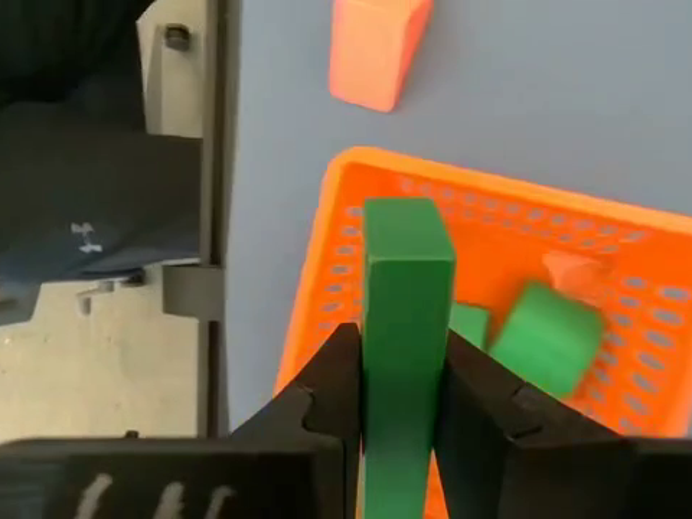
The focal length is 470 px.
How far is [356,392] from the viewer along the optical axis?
7.1 cm

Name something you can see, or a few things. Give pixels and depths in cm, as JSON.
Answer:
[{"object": "green bar", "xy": [401, 312], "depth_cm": 7.5}, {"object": "orange basket", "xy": [661, 267], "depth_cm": 13.9}, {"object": "salmon block", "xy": [372, 46], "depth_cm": 17.9}]

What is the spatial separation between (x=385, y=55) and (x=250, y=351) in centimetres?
14.5

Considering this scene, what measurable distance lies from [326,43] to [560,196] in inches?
5.12

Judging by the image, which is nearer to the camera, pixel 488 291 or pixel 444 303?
pixel 444 303

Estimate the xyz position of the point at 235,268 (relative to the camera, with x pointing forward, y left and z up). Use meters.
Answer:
(0.225, 0.053, -0.005)

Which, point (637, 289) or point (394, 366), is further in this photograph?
point (637, 289)

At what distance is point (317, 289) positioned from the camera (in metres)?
0.155

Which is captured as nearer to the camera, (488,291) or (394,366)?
(394,366)

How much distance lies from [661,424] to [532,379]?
0.046 metres

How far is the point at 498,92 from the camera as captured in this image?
18.5 centimetres

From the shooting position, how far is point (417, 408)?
83 mm

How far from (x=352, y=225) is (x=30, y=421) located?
1.640 meters

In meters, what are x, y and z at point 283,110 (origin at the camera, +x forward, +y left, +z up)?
(0.214, 0.029, 0.069)

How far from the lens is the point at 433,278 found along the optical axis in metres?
0.073

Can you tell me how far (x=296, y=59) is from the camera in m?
0.210

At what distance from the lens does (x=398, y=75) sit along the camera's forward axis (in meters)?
0.186

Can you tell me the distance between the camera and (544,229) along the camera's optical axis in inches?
6.08
